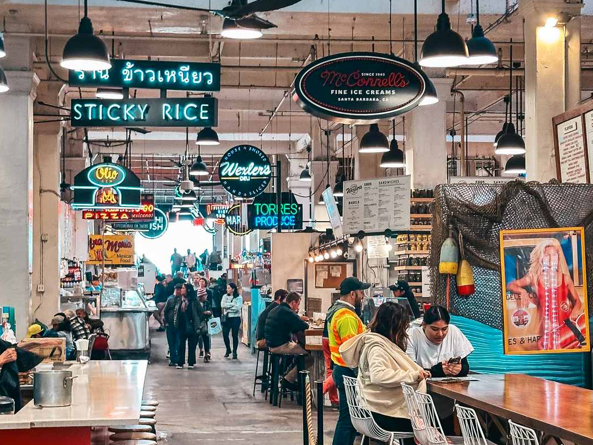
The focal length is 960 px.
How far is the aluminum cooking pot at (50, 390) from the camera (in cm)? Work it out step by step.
Endpoints: (53, 367), (53, 407)
Actual size ~ 27.2 cm
Size in the image = 407 - 367 = 40 px
Distance = focal length * actual size / size in the image = 960 * 27.2 / 40 = 652.8 cm
